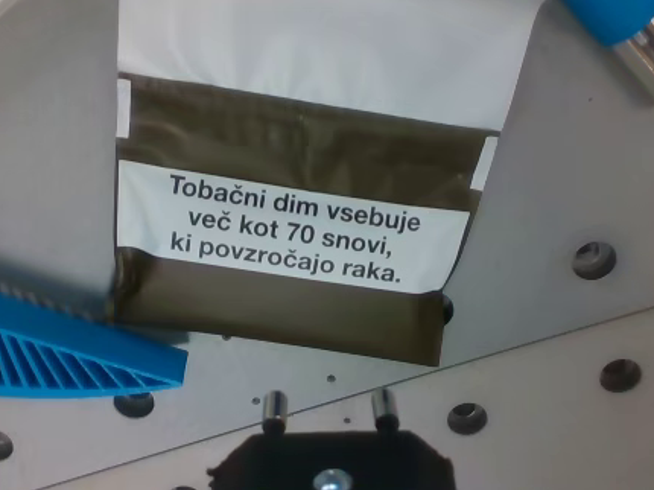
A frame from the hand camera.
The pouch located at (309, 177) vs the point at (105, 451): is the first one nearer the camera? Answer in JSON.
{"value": true}

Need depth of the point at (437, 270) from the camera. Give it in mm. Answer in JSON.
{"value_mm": 380}

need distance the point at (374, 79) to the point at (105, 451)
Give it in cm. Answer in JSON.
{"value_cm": 21.3}

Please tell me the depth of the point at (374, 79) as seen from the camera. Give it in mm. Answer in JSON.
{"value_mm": 347}

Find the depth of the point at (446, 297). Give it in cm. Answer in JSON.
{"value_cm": 39.6}

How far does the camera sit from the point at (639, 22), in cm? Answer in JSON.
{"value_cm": 32.8}

